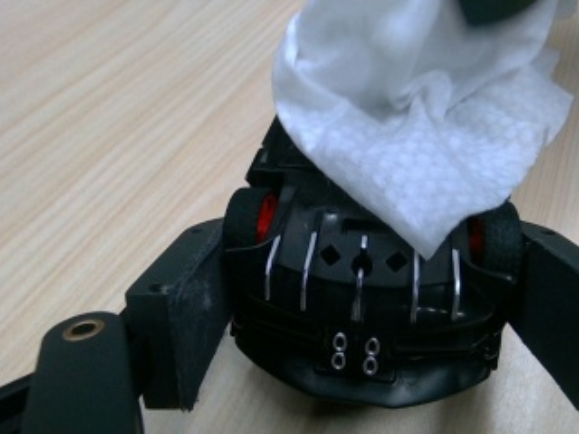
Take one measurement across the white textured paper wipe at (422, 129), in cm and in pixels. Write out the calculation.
True size ≈ 6.6 cm
Opposite edges: (286, 129), (558, 129)
Size in the image = 558 − 286 = 272 px
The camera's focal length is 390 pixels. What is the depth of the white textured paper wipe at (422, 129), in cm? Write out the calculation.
Distance = focal length × true size / size in the image = 390 × 6.6 / 272 = 9.5 cm
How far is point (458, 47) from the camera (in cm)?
9.0
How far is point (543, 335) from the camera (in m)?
0.08
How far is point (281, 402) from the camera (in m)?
0.11
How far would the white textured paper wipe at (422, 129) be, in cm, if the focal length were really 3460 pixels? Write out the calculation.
Distance = focal length × true size / size in the image = 3460 × 6.6 / 272 = 84.0 cm
